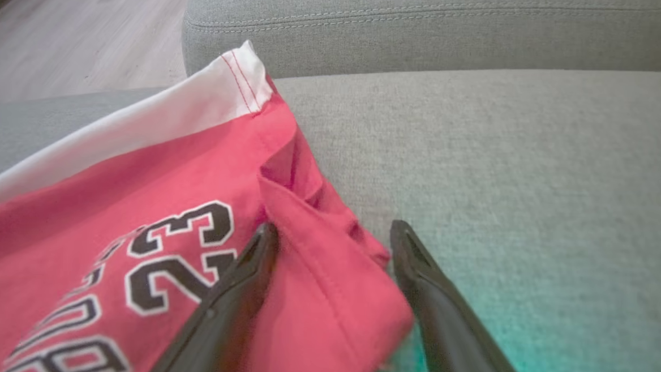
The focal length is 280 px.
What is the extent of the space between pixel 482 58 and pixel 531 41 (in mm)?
42

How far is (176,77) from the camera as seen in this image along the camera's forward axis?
2.741 feet

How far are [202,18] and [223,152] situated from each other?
0.263 meters

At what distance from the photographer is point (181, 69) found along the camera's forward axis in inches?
33.60

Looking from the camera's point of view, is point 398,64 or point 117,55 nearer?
point 398,64

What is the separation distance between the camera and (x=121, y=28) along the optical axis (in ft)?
3.534

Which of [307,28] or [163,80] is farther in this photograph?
[163,80]

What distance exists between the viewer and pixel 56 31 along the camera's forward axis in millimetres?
1175

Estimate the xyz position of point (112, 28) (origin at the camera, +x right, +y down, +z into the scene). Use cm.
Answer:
(-84.6, -61.1, 108.6)

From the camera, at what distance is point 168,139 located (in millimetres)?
129

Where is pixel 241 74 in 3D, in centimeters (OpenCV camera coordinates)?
(-4.3, -5.3, 13.7)

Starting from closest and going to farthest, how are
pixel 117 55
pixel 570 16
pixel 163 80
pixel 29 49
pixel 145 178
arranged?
pixel 145 178 < pixel 570 16 < pixel 163 80 < pixel 117 55 < pixel 29 49

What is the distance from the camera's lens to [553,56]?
26.0 centimetres

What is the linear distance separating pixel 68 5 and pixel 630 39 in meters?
1.987

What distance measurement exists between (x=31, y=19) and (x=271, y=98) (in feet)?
6.615

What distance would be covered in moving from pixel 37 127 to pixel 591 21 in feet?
1.505

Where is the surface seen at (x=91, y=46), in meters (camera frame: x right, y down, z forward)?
(-0.897, -0.526, 1.043)

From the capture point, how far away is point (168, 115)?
0.128 m

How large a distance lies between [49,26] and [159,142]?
1.759 m

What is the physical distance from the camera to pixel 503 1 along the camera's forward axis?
248mm

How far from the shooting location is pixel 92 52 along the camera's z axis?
101.4 centimetres

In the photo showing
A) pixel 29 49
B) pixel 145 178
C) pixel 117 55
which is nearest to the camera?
pixel 145 178

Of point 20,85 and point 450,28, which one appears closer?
point 450,28
